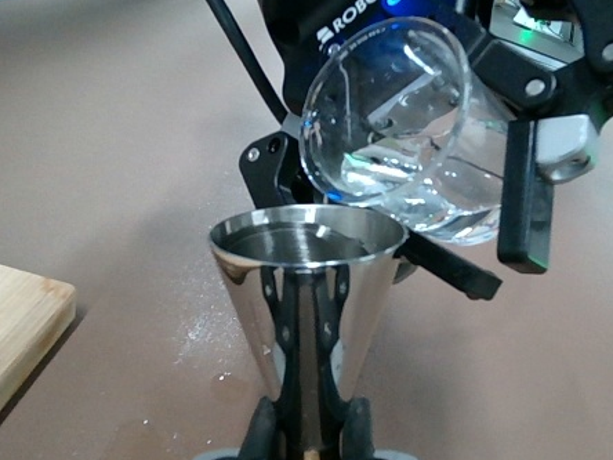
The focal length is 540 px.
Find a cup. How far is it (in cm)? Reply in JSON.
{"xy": [402, 138], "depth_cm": 16.2}
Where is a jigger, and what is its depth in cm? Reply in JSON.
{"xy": [307, 270], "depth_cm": 10.9}
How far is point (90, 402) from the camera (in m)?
0.212
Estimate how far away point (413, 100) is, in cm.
16.0
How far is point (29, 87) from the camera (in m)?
0.427
